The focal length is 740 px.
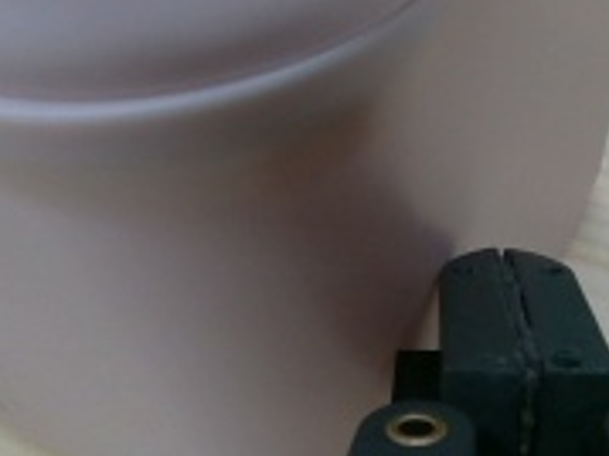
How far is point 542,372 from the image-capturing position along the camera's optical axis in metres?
0.075

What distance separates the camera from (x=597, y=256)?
196mm

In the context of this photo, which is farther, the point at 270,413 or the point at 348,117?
the point at 270,413

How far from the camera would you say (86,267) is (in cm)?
7.8

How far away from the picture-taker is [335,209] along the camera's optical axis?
2.91 inches

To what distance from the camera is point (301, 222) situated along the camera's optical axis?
73 mm

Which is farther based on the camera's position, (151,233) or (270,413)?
(270,413)

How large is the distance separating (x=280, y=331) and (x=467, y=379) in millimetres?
21

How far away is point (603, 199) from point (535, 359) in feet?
0.493

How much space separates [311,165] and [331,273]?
0.016m

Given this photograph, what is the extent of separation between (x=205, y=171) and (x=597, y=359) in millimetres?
45

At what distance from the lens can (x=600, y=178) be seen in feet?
0.714

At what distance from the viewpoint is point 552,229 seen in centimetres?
17.5

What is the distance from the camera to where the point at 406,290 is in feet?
0.303

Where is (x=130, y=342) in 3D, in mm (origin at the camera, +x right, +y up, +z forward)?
(-19, -13, 87)

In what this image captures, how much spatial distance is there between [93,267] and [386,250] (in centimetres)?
3.0

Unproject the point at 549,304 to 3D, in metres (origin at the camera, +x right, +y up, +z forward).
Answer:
(0.030, -0.010, 0.089)

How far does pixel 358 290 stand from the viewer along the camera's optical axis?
0.085 m

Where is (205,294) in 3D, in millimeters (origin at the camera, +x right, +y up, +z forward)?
(-10, -7, 77)
